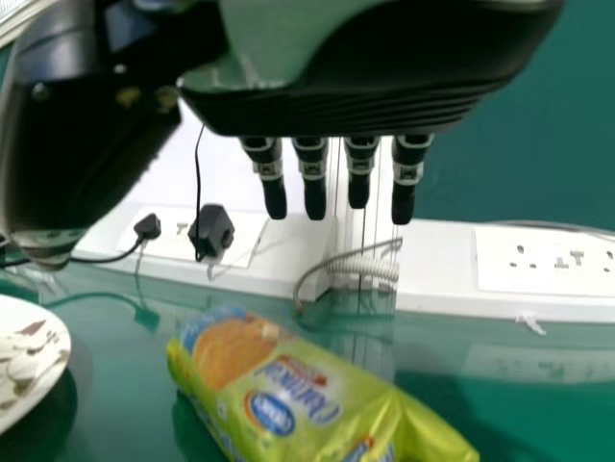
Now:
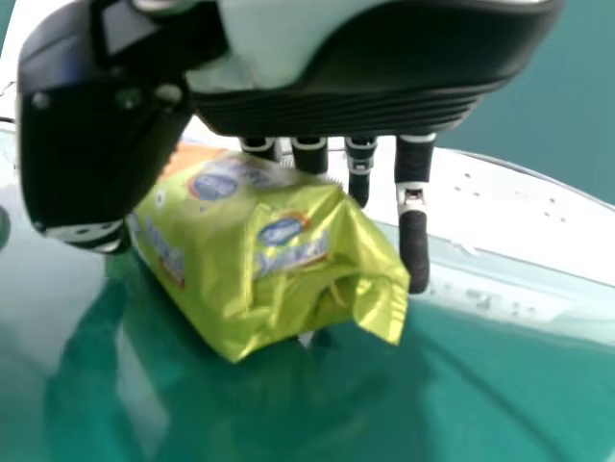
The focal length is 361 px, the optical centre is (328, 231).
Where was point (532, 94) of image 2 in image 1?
[567, 145]
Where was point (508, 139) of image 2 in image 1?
[553, 197]
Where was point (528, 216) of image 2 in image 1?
[589, 276]
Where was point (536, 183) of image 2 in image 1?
[590, 238]
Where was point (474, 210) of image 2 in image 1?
[533, 284]
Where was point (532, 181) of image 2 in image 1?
[586, 237]
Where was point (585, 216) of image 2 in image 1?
out of view
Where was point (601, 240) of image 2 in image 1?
out of view
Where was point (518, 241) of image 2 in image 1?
[582, 305]
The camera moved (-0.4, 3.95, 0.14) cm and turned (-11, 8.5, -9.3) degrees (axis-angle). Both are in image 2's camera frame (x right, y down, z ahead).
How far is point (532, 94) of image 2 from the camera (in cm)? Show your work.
Match in image 1: (567, 145)
Lens distortion: too large to triangulate
Depth ≈ 42.7 cm
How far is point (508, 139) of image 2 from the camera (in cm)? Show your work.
Match in image 1: (553, 197)
Lens distortion: too large to triangulate
Depth ≈ 45.0 cm
